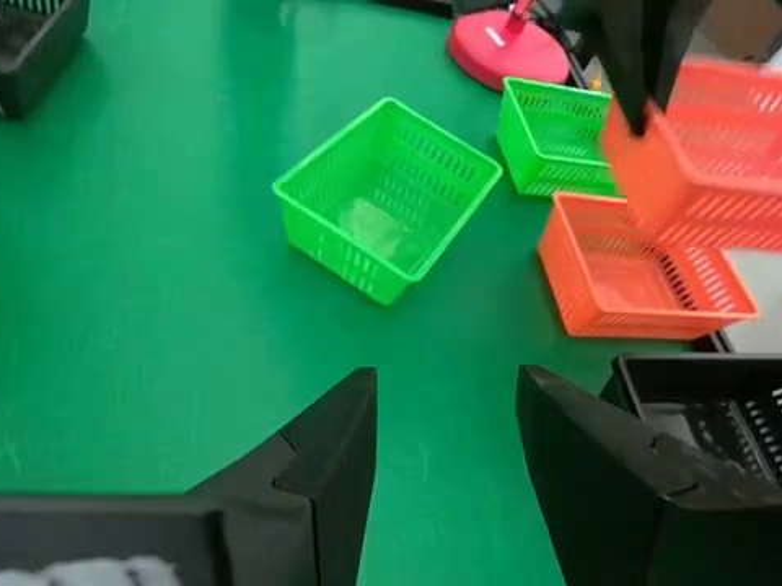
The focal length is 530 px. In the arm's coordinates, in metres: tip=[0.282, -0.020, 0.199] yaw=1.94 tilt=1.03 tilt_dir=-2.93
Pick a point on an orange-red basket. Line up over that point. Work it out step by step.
Orange-red basket: pixel (637, 290)
Where the gripper would land: (313, 565)
Offset right in the image ≈ 0.256 m
Offset up in the image ≈ 0.224 m
Image right, in the arm's axes = (cos(yaw), sin(yaw)) = (cos(1.94), sin(1.94)) = (-0.361, 0.933)
Image up, in the arm's axes = (-sin(yaw), cos(yaw)) = (-0.933, -0.361)
Move = offset right · image right + offset up · image up = 0.256 · (-0.361, 0.933) + 0.224 · (-0.933, -0.361) = (-0.301, 0.158) m
Target = tip + move = (0.282, -0.020) + (-0.301, 0.158) = (-0.019, 0.138) m
Distance to move = √((-0.301)² + 0.158²) = 0.340 m
Lined up already (within 0.02 m)? 0.340 ≥ 0.02, so no
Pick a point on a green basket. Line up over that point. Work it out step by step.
Green basket: pixel (383, 194)
Where the gripper would land: (313, 565)
Offset right in the image ≈ 0.031 m
Offset up in the image ≈ 0.277 m
Image right, in the arm's axes = (cos(yaw), sin(yaw)) = (cos(1.94), sin(1.94)) = (-0.361, 0.933)
Image up, in the arm's axes = (-sin(yaw), cos(yaw)) = (-0.933, -0.361)
Move = offset right · image right + offset up · image up = 0.031 · (-0.361, 0.933) + 0.277 · (-0.933, -0.361) = (-0.270, -0.071) m
Target = tip + move = (0.282, -0.020) + (-0.270, -0.071) = (0.012, -0.091) m
Distance to move = √((-0.270)² + (-0.071)²) = 0.279 m
Lined up already (within 0.02 m)? 0.279 ≥ 0.02, so no
